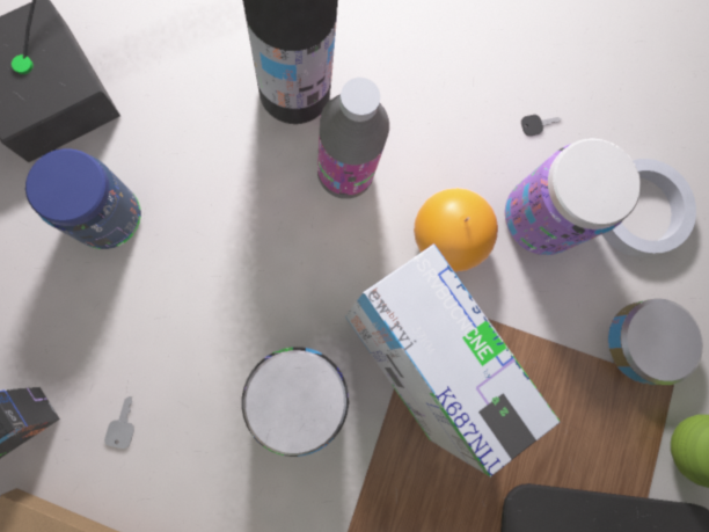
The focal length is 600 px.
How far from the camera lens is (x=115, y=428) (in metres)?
0.566

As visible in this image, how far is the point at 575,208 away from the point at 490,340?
0.170m

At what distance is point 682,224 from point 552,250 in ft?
0.488

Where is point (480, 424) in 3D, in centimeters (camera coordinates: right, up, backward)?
(8.3, -10.5, -39.7)

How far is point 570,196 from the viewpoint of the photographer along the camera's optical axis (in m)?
0.508

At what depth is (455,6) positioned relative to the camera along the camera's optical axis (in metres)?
0.668

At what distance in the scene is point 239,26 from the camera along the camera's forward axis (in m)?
0.644

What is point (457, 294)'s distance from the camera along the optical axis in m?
0.410

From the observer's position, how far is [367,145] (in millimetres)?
490

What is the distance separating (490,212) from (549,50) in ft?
0.775

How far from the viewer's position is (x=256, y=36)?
48.3 cm

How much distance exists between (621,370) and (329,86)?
41.2 centimetres

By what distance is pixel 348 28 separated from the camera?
0.653 m

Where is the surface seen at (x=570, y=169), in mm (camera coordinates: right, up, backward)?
(186, 83, -512)

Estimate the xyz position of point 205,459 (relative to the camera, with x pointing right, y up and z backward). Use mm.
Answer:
(-140, -183, -571)

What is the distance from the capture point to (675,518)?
58.4cm
